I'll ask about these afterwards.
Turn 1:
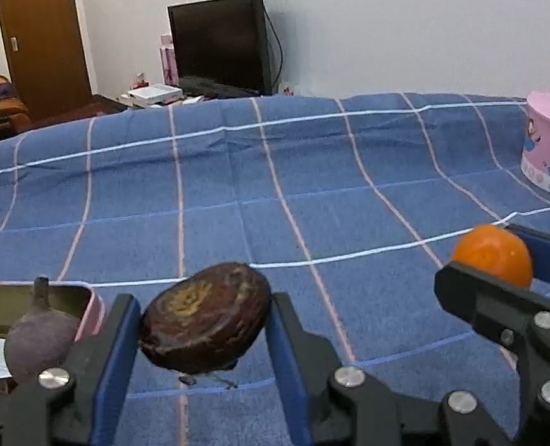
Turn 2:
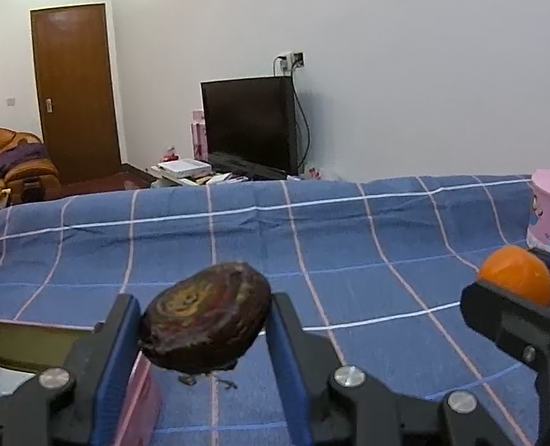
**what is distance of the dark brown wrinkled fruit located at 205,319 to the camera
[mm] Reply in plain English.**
The range from the camera to the dark brown wrinkled fruit located at 205,319 is 101 mm.

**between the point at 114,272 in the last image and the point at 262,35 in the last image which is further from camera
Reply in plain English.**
Comparing the point at 114,272 in the last image with the point at 262,35 in the last image, the object at greater depth is the point at 262,35 in the last image.

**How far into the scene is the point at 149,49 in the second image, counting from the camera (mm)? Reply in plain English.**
Relative to the camera, the point at 149,49 in the second image sits at a depth of 3019 mm.

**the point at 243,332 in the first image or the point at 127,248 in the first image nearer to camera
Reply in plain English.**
Comparing the point at 243,332 in the first image with the point at 127,248 in the first image, the nearer to the camera is the point at 243,332 in the first image.

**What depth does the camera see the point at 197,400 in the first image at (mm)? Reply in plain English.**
Looking through the camera, the point at 197,400 in the first image is about 172 mm away.

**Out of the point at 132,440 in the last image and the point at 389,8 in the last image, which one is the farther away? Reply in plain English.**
Of the point at 132,440 in the last image and the point at 389,8 in the last image, the more distant from the viewpoint is the point at 389,8 in the last image.

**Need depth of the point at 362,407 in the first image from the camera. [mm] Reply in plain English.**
The point at 362,407 in the first image has a depth from the camera of 73 mm.

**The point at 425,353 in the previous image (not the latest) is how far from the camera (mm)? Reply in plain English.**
The picture puts the point at 425,353 in the previous image (not the latest) at a depth of 193 mm.

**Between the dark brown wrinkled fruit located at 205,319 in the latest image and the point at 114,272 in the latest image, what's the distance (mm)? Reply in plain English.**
The actual distance between the dark brown wrinkled fruit located at 205,319 in the latest image and the point at 114,272 in the latest image is close to 312 mm.

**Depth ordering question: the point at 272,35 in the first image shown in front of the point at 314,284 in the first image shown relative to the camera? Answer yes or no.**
No.

